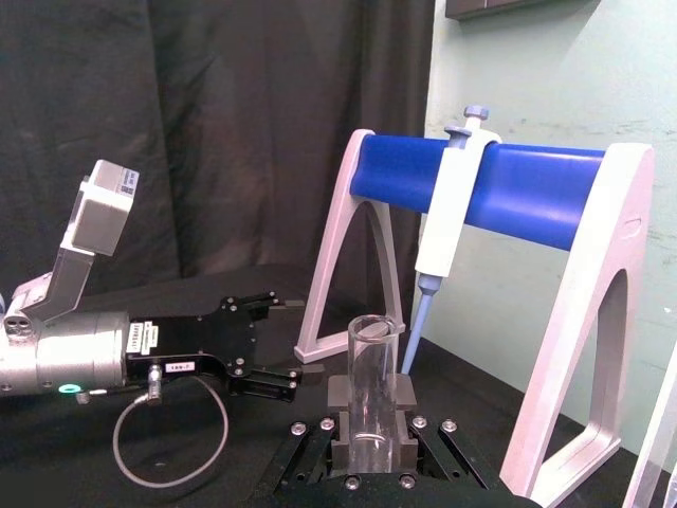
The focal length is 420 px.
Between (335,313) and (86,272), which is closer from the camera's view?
(86,272)

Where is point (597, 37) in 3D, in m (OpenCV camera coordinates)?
(0.384, -0.322, 0.612)

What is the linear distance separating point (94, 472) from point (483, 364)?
0.737 meters

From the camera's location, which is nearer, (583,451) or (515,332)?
(583,451)

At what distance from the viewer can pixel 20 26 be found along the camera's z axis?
525 millimetres

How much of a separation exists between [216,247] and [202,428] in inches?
17.55

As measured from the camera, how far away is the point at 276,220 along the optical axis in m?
0.840

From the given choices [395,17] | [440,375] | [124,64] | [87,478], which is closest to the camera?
[87,478]

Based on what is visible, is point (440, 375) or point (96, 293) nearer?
point (440, 375)

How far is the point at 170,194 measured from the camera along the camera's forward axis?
69.9 cm

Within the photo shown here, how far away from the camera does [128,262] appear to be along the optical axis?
693mm

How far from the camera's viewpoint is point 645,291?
0.609 metres

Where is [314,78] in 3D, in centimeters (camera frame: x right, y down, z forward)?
(-4.3, -32.7, 77.2)

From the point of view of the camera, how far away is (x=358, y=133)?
1.567 ft

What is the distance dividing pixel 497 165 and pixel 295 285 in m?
0.496

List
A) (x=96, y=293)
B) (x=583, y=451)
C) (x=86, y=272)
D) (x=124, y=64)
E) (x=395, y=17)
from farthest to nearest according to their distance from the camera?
(x=395, y=17)
(x=96, y=293)
(x=124, y=64)
(x=583, y=451)
(x=86, y=272)

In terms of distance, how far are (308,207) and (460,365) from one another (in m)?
0.457

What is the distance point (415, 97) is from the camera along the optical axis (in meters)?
0.818

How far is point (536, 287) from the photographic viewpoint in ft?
2.449

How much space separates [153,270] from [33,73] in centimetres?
33.0

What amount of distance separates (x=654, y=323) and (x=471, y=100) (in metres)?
0.486

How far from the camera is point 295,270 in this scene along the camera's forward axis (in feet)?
2.753

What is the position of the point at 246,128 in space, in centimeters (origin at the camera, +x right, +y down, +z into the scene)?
(-16.3, -22.7, 74.6)
